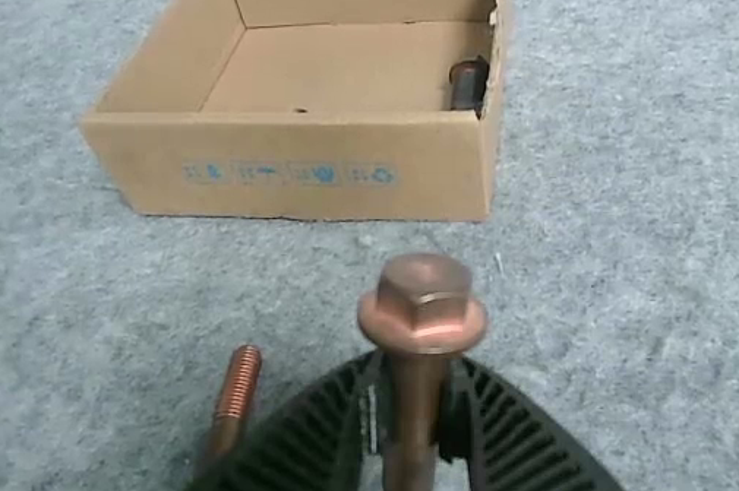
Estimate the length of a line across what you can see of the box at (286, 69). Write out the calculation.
Physical size ~ 15.5 cm
Edge pixels: (124, 68), (501, 71)
Apparent size = sqrt((501 - 124)**2 + (71 - 68)**2) = 377 px
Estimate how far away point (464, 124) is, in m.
0.224
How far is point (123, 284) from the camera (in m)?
0.258
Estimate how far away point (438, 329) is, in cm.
11.0
